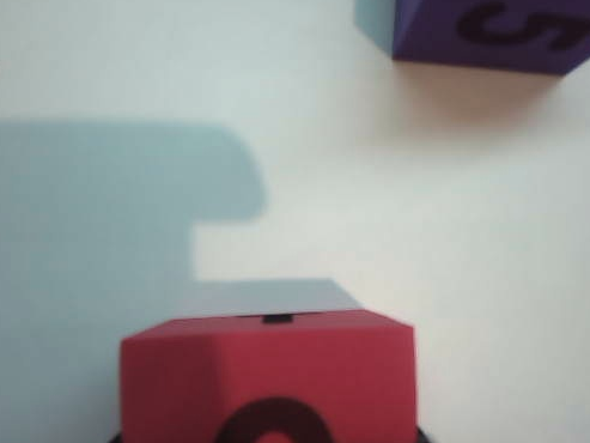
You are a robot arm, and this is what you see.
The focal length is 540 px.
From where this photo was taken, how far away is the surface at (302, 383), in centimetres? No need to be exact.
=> 9
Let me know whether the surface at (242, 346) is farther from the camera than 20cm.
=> No
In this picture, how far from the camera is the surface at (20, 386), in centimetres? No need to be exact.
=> 14
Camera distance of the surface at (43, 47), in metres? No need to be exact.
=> 0.15
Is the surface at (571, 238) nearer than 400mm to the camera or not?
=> Yes
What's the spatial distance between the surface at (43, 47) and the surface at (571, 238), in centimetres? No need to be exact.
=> 15
